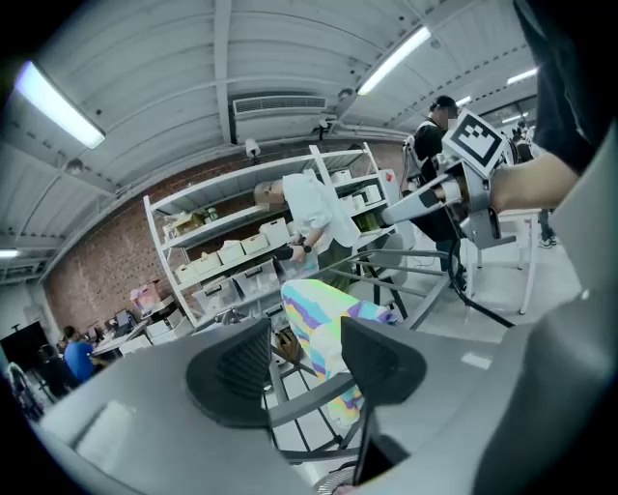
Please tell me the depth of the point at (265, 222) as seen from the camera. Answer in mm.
Maybe 1980 mm.
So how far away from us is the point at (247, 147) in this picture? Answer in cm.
Around 136.8 cm.
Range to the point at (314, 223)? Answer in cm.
Looks like 90.6 cm.
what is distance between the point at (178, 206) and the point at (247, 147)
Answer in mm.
roughly 1022 mm
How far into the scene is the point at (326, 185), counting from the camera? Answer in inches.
It's about 65.5 in away.
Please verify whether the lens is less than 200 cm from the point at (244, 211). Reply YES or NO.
YES
